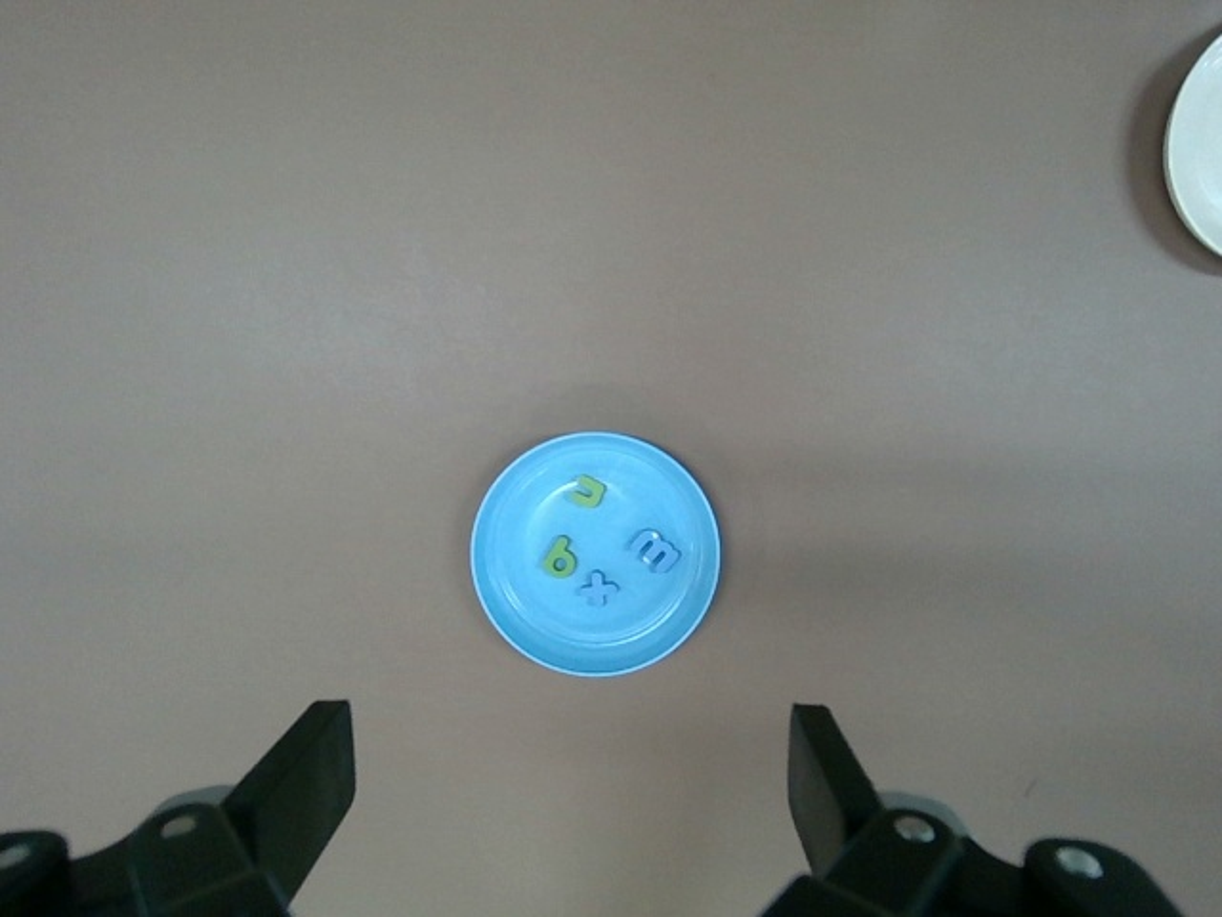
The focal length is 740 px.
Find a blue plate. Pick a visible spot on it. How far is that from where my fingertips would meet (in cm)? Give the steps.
Where the fingertips would meet: pixel (570, 746), depth ≈ 16.4 cm
Blue plate: pixel (596, 543), depth ≈ 61.0 cm
Ahead = object depth - fingertip depth = 61.0 - 16.4 = 44.6 cm
Right of the fingertips ≈ -0.6 cm
Down from the fingertips ≈ 0.1 cm
Distance = √(ahead² + right² + down²) = √(44.6² + (-0.6)² + 0.1²) = 44.6 cm
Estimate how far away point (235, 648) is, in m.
0.624
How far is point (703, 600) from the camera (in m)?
0.598
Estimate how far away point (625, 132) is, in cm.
58.0
